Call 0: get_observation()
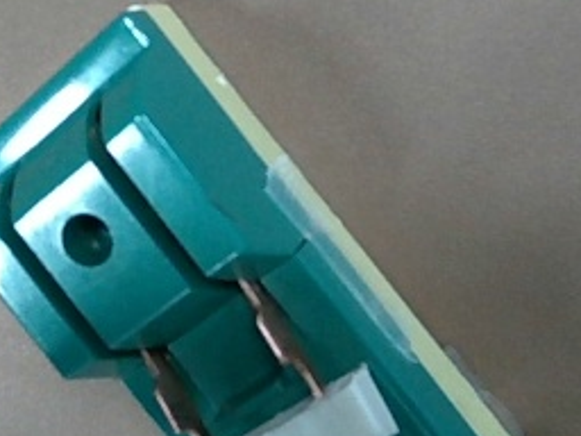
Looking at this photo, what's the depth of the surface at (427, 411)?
15.5 cm
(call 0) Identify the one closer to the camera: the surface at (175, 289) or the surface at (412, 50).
the surface at (175, 289)
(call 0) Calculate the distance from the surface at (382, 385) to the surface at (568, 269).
4.5 cm
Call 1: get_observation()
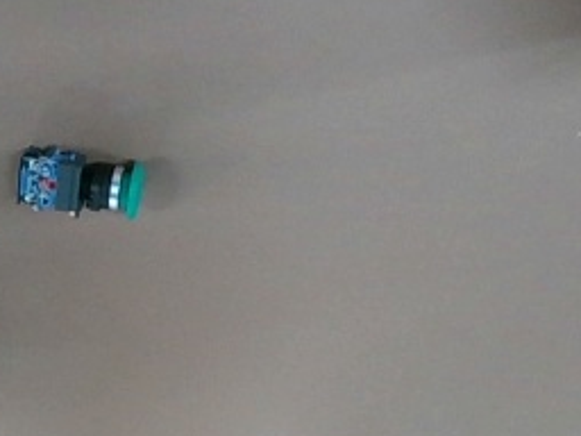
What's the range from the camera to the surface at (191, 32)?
54.8 cm
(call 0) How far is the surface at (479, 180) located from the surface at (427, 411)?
4.5 cm
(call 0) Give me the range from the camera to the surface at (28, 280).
14.0 cm
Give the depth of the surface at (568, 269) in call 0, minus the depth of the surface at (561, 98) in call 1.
-41.8 cm
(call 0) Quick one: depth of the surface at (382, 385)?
15.3 cm
